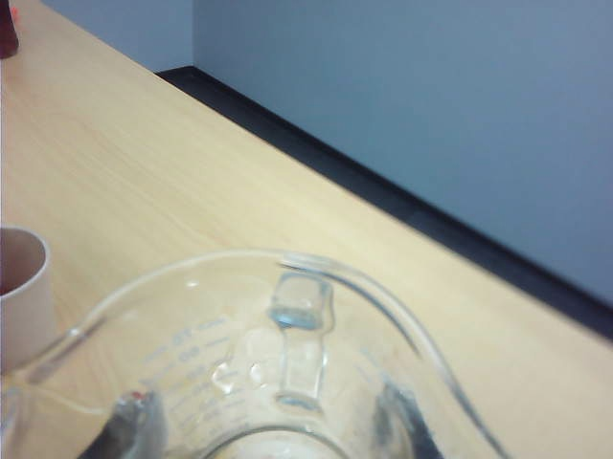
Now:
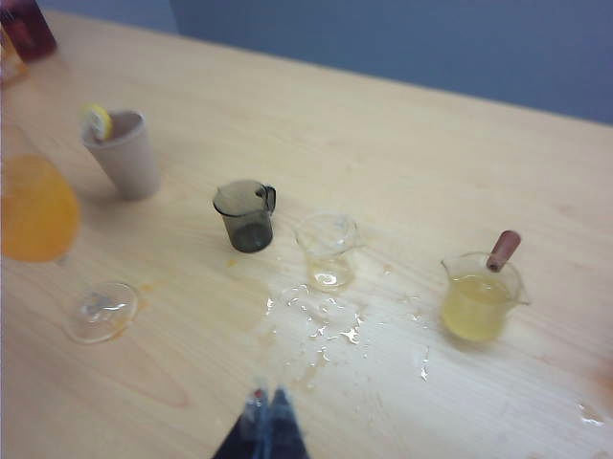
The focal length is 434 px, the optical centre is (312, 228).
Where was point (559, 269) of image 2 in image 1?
out of view
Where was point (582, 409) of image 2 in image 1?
out of view
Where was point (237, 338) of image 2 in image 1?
out of view
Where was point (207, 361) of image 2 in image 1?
out of view
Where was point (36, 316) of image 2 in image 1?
out of view
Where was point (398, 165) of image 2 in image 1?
[443, 431]
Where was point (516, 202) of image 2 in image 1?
out of view
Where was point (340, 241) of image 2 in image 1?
out of view
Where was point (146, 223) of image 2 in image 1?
out of view
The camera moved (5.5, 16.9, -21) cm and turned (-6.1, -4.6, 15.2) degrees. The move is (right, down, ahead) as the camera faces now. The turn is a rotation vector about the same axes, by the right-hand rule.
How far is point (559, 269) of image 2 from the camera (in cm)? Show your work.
Match in image 1: out of view, so can't triangulate
Depth: about 43.3 cm
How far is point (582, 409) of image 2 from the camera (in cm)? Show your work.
Match in image 1: out of view, so can't triangulate
Depth: about 34.3 cm
